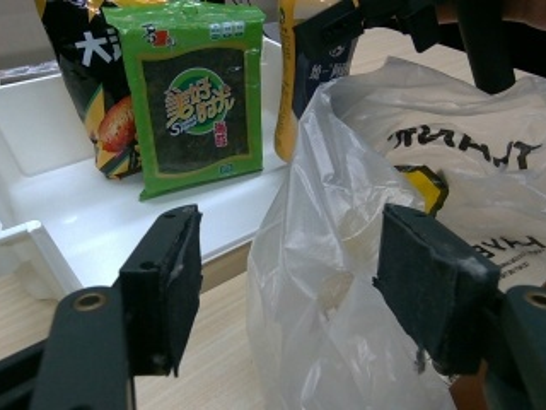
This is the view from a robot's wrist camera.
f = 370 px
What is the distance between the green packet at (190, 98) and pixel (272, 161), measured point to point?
10.9 cm
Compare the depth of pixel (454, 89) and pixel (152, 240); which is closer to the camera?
pixel (152, 240)
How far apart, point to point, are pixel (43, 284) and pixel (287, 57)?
21.5 cm
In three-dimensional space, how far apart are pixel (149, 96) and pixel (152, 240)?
21.2 cm
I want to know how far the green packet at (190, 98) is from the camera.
28.1 cm
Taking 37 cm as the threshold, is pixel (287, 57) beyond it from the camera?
no
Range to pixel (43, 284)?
21.4 cm
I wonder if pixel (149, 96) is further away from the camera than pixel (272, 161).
no
